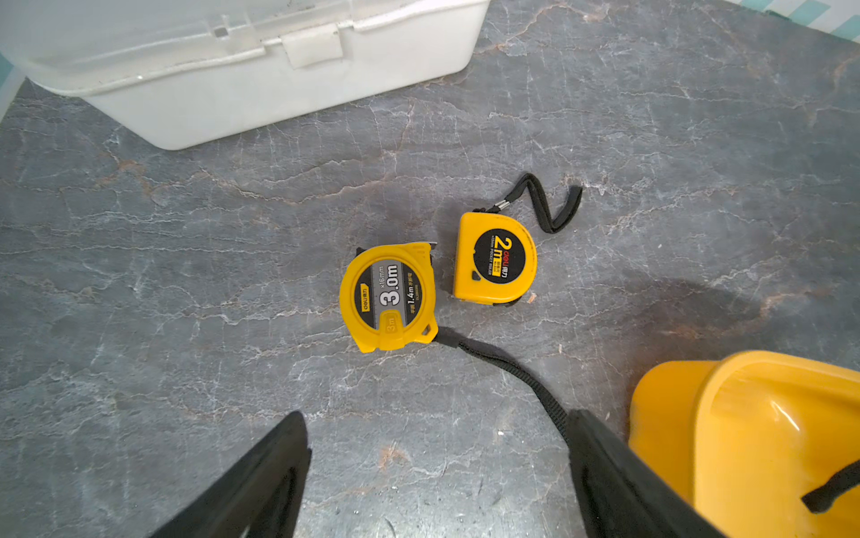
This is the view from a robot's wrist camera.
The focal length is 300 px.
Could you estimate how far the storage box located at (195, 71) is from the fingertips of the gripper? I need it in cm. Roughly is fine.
20
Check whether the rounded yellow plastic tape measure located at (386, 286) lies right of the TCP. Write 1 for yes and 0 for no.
0
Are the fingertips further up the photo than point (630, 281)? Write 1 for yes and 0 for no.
0
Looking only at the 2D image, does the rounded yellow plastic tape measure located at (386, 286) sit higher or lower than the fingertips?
higher
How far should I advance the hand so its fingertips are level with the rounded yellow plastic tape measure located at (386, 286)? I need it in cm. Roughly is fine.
9
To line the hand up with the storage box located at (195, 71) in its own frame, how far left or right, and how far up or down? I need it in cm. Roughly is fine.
left: 13 and up: 10
